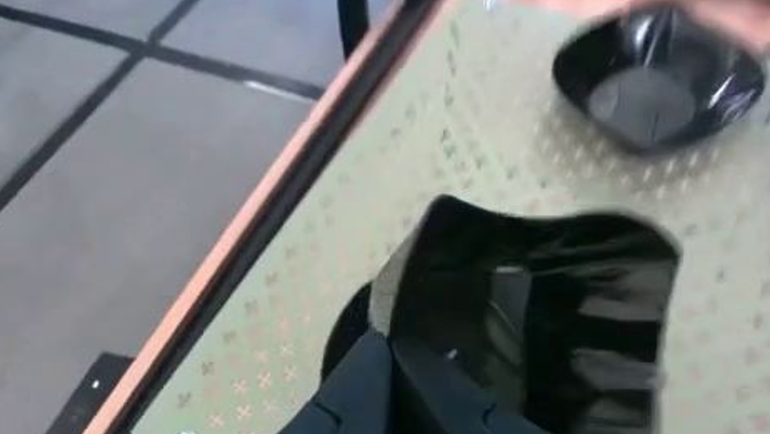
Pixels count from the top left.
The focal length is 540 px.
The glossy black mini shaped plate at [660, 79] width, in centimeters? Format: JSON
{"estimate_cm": 7.6}

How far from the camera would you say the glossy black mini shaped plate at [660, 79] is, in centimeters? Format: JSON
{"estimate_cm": 25.7}

